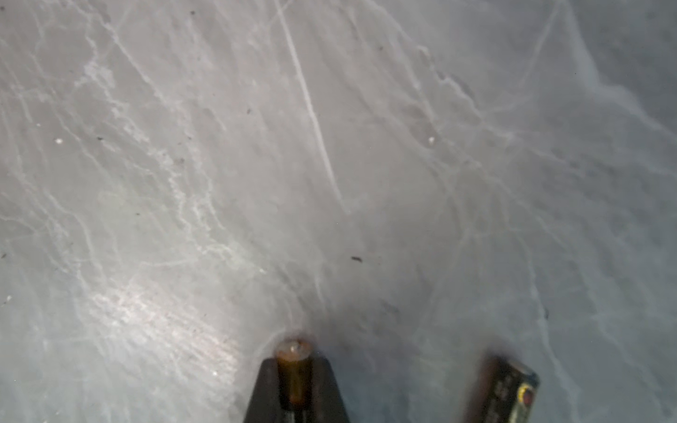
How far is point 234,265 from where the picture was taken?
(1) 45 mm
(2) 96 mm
(2)
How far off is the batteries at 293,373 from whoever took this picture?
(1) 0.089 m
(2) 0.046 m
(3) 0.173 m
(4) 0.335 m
(1)
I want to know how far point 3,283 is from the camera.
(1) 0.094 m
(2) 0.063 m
(1)
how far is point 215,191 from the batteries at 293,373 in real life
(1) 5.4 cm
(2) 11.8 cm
(1)
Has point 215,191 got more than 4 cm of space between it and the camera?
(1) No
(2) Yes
(2)
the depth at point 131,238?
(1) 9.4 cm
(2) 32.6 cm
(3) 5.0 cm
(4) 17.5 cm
(1)
